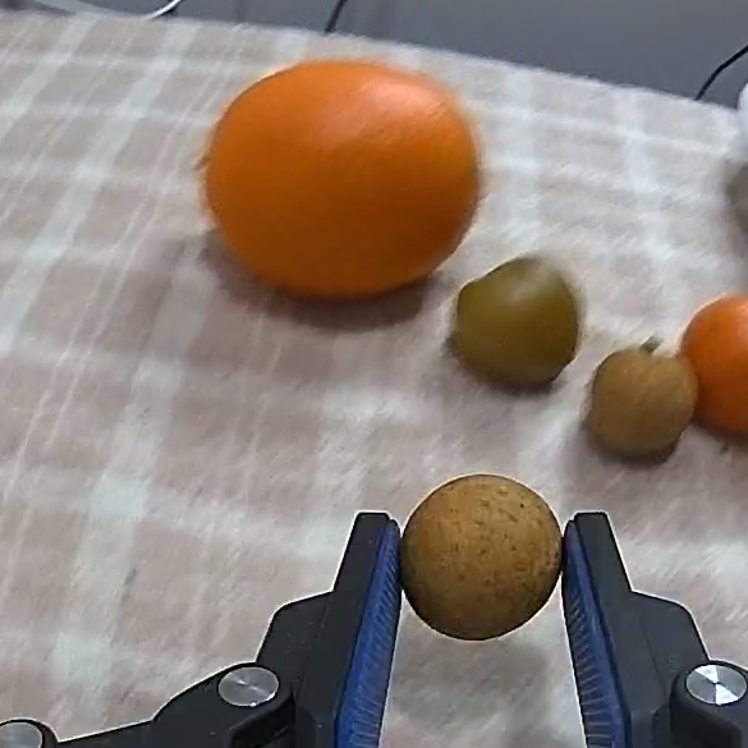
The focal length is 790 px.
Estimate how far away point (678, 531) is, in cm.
18.6
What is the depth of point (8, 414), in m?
0.16
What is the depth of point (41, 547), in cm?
14.4
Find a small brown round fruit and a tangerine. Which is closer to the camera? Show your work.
Small brown round fruit: pixel (480, 560), depth ~ 10.6 cm
Tangerine: pixel (344, 179), depth ~ 18.4 cm
Depths: 10.6 < 18.4
Answer: small brown round fruit
